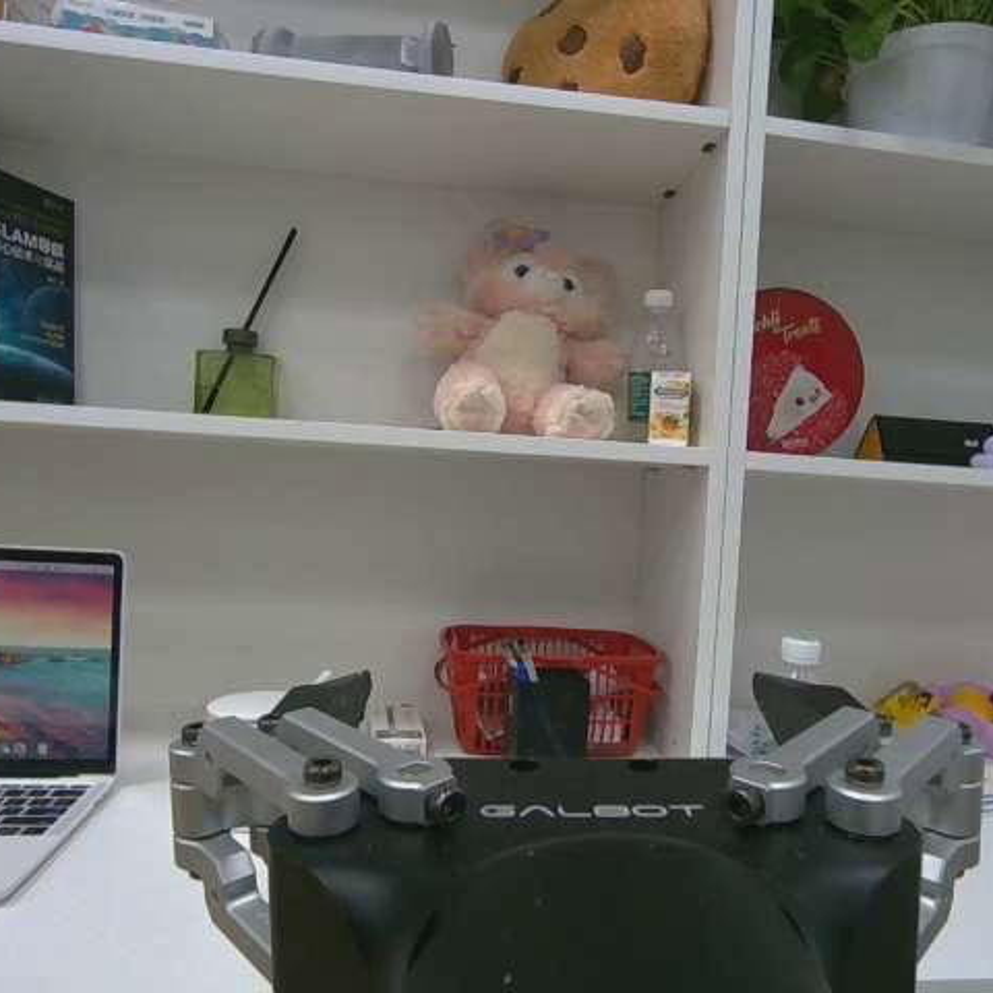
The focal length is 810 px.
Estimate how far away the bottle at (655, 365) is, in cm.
92.1
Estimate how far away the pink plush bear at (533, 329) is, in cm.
97.3
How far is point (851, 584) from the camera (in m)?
1.098
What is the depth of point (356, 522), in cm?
100.9
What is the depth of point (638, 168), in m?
0.928
